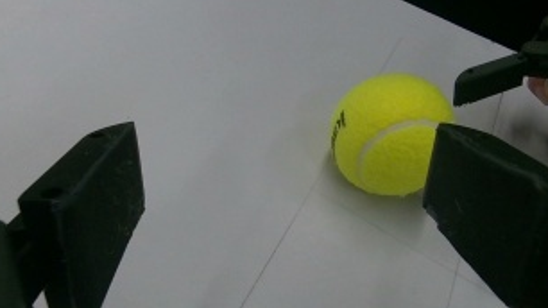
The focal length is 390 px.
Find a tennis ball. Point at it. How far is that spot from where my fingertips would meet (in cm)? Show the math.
Where the fingertips would meet: at (276, 164), depth: about 10.8 cm
Tennis ball: at (389, 113), depth: about 18.8 cm
Ahead = object depth - fingertip depth = 18.8 - 10.8 = 8.0 cm
Right of the fingertips: about 5.8 cm
Down from the fingertips: about -2.8 cm
Distance = sqrt(ahead^2 + right^2 + down^2) = sqrt(8.0^2 + 5.8^2 + (-2.8)^2) = 10.3 cm
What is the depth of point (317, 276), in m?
0.197
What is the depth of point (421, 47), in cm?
33.3
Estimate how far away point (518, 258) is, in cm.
7.6
